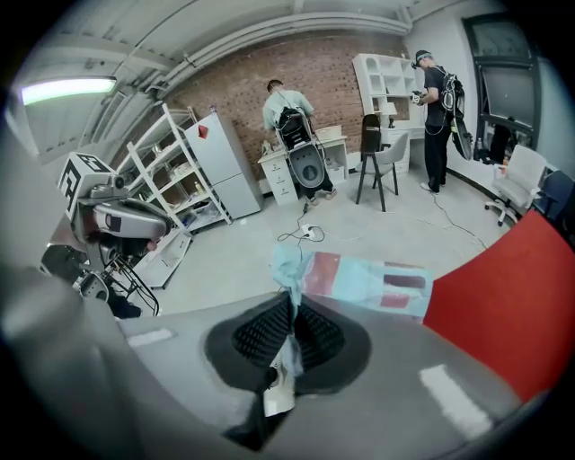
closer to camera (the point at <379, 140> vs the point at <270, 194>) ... The point at <379, 140>
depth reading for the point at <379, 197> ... 153 cm
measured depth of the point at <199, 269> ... 154 cm
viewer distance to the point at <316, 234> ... 139 cm
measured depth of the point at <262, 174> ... 234 cm
